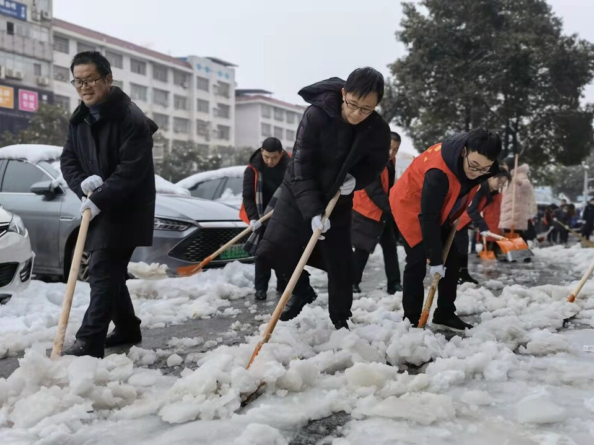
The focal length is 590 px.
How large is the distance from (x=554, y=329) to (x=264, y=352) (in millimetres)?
2279

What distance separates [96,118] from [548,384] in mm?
2819

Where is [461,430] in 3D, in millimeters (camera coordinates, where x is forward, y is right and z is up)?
(2392, 664, -842)

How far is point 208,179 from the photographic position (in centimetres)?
928

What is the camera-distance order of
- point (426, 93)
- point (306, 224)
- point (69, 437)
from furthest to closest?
1. point (426, 93)
2. point (306, 224)
3. point (69, 437)

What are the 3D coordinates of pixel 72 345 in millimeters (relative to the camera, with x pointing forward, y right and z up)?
(3263, -1246, -685)

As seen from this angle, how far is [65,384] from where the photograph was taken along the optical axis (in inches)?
104

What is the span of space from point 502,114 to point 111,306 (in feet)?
62.4

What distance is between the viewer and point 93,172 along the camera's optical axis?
138 inches

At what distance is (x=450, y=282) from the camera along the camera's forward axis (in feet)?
13.6

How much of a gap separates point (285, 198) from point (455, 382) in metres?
1.51

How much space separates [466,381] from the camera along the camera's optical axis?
300cm

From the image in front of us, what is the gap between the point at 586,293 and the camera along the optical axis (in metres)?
5.48

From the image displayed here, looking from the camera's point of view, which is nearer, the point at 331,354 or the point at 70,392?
the point at 70,392

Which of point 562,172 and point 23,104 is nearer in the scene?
point 23,104

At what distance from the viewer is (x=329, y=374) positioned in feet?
10.1

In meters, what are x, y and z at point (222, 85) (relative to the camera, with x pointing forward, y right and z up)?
(61.11, -7.72, 14.27)

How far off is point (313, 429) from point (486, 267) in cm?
694

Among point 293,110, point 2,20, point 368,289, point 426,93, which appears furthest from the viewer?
point 293,110

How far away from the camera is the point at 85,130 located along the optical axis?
11.3 feet

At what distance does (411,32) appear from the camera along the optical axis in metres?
20.2

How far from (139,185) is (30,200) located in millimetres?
3295

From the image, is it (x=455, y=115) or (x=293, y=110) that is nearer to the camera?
(x=455, y=115)
